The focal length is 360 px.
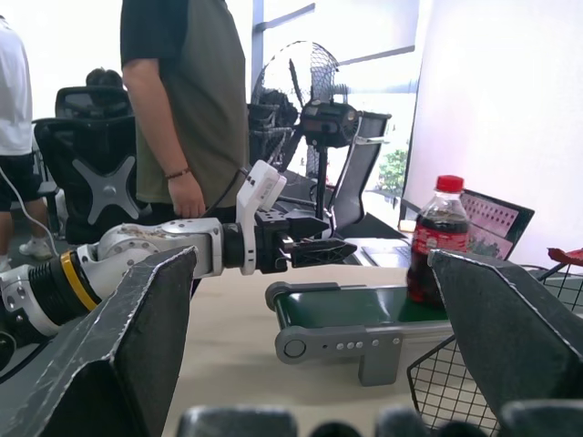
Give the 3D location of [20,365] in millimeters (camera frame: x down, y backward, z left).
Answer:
(123, -301, 224)

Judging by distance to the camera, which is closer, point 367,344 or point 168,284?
point 168,284

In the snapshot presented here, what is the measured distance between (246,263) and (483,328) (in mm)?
297

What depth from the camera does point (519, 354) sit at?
6.9 centimetres

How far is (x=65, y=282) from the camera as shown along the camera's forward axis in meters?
0.301

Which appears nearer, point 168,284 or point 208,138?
point 168,284

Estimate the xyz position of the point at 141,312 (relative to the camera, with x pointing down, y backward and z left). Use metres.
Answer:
(0.017, -0.065, 0.026)

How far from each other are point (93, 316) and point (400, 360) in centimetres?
40.0

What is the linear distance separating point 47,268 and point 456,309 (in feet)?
1.080

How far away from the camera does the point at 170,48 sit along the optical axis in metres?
0.865

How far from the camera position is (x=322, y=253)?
388mm

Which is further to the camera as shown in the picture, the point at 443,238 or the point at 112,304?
the point at 443,238

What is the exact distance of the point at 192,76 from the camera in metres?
0.907

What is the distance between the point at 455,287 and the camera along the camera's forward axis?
9.1 cm

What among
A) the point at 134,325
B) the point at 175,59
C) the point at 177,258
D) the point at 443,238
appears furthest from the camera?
the point at 175,59

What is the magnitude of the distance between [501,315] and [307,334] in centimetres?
29.8

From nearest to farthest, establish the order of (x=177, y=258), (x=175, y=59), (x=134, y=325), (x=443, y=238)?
(x=134, y=325), (x=177, y=258), (x=443, y=238), (x=175, y=59)

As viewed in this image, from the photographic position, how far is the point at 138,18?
2.752 feet

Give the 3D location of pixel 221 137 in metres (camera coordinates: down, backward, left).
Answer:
(-0.216, -0.964, 0.175)

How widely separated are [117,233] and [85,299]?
0.199 ft

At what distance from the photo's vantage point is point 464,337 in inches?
3.44

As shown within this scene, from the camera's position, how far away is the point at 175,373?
0.084 meters

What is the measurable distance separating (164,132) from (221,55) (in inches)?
9.97
